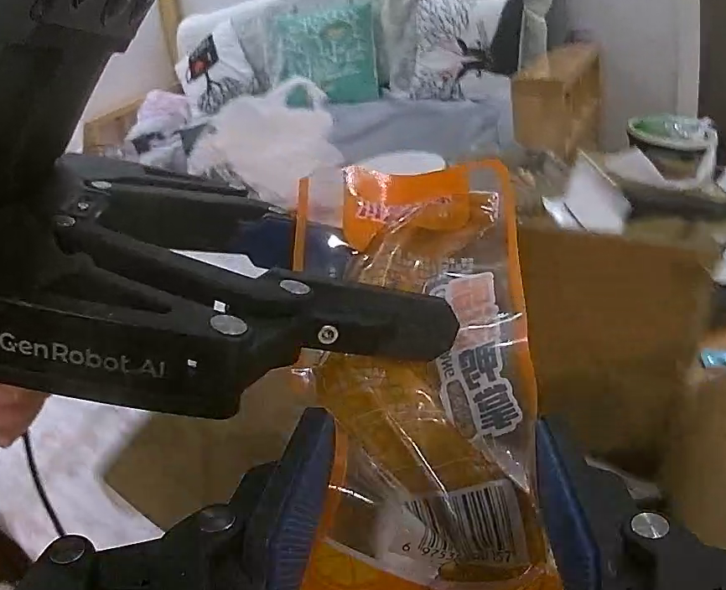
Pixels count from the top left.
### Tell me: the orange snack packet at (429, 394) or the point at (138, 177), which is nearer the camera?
Pretty sure it's the orange snack packet at (429, 394).

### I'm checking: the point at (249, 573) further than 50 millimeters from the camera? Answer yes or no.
Yes.

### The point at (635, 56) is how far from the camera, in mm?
About 1427 millimeters.

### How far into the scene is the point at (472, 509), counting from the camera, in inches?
Looks like 4.5 inches.

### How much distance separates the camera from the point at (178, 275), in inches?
It's roughly 4.3 inches from the lens.

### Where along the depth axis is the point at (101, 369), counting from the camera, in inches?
Roughly 3.3 inches.

